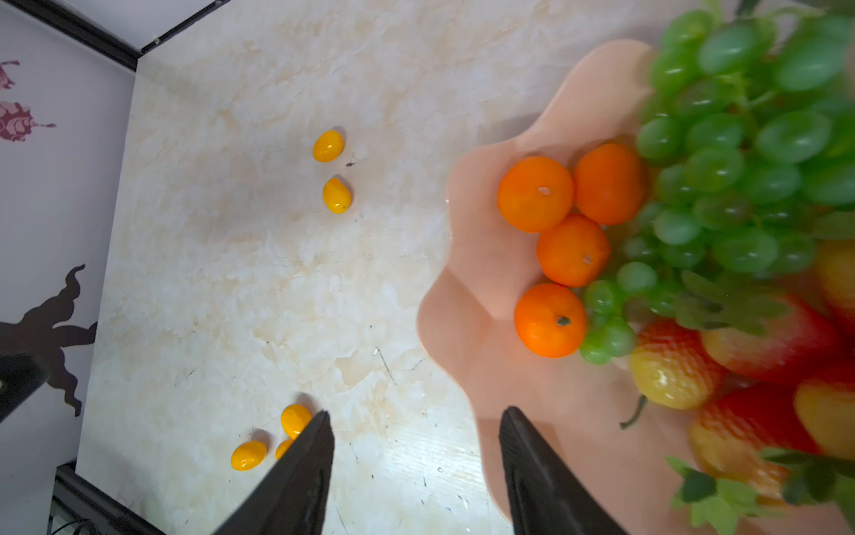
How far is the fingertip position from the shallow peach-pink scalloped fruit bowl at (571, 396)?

I estimate 5.7 in.

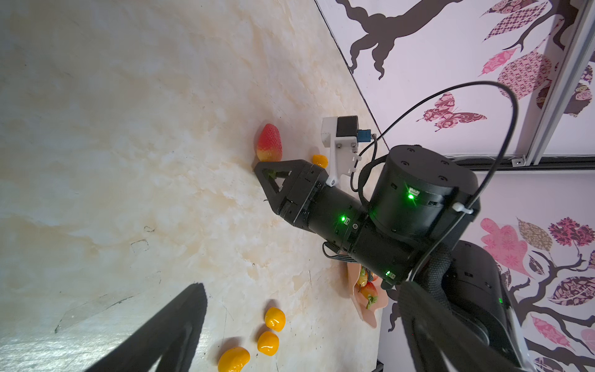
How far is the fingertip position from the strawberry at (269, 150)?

I estimate 8.1 in.

